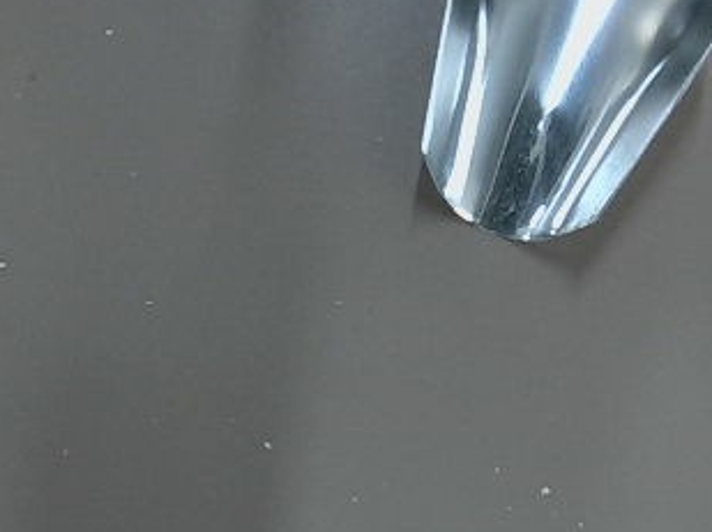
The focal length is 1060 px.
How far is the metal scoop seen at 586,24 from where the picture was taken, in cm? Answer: 38.5cm.
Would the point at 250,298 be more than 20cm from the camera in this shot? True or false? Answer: True.
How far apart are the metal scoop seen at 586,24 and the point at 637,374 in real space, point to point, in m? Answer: 0.128m.
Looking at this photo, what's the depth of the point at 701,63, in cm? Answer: 37.4cm.
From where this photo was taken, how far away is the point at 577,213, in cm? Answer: 37.9cm.
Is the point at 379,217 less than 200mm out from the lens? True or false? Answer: False.
